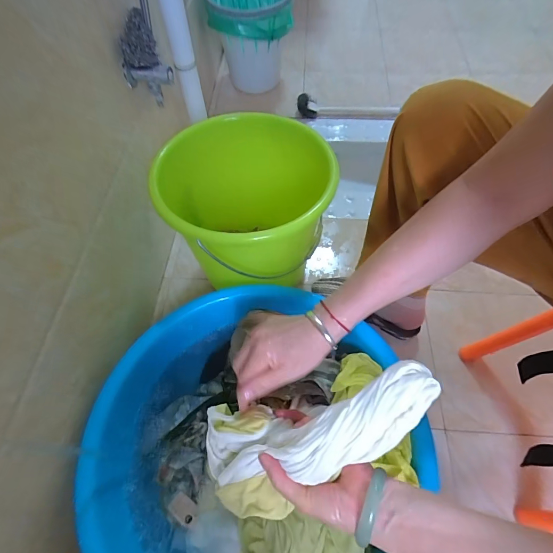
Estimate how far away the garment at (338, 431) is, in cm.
35.1
